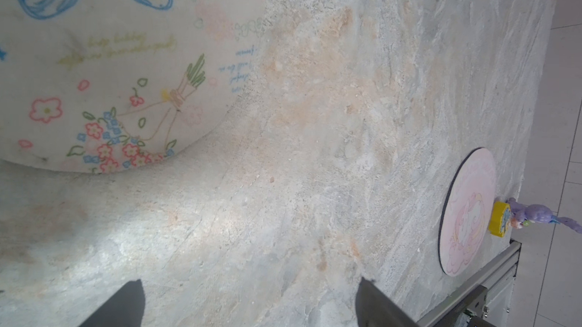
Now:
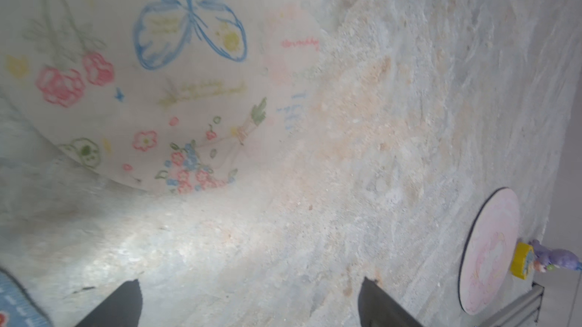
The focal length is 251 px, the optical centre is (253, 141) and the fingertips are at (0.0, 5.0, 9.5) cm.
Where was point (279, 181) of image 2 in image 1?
[232, 153]
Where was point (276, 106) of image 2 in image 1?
[218, 65]
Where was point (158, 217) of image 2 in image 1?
[80, 202]
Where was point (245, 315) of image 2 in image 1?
[205, 303]
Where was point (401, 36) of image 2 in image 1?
out of view
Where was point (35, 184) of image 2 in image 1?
out of view
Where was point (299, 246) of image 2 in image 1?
[263, 222]
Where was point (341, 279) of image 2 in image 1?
[313, 254]
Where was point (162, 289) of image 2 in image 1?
[96, 285]
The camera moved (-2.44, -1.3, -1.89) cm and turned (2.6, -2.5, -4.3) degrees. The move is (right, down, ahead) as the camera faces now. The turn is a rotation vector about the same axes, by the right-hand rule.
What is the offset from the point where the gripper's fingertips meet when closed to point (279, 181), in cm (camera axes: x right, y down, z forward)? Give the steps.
Same point in image 1: (232, 153)
Lens distortion: small
Corrected for the turn = (232, 153) rotated by (-2.6, 2.5, 4.3) degrees = (242, 163)
Disparity in x = 242 - 279 = -37 px
Pixels from centre = 242 - 253 = -11 px
Depth = (focal length * move right - pixels from centre * move ahead) / disparity = (251 * (-2.44) - (-11) * (-1.89)) / (-37) = (-612.44 - 20.79) / (-37) = -633.23 / (-37) = 17.1 cm
Right of the camera = (x - centre x) * depth / focal length = (279 - 253) * 17.1 / 251 = 1.8 cm
Down from the camera = (y - centre y) * depth / focal length = (181 - 141) * 17.1 / 251 = 2.7 cm
Offset = (right, down, depth) - fingertips = (1.8, 2.7, 17.1) - (0.0, 5.0, 9.5) = (1.8, -2.3, 7.6) cm
Between the fingers? no
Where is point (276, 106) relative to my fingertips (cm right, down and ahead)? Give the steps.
Same point in image 1: (218, 65)
Lens distortion: small
Corrected for the turn = (218, 65) rotated by (-2.6, 2.5, 4.3) degrees = (235, 76)
Disparity in x = 235 - 276 = -41 px
Pixels from centre = 235 - 253 = -18 px
Depth = (focal length * move right - pixels from centre * move ahead) / disparity = (251 * (-2.44) - (-18) * (-1.89)) / (-41) = (-612.44 - 34.02) / (-41) = -646.46 / (-41) = 15.8 cm
Right of the camera ≈ 1.5 cm
Down from the camera ≈ -2.0 cm
Offset = (right, down, depth) - fingertips = (1.5, -2.0, 15.8) - (0.0, 5.0, 9.5) = (1.5, -7.0, 6.3) cm
Between the fingers? no
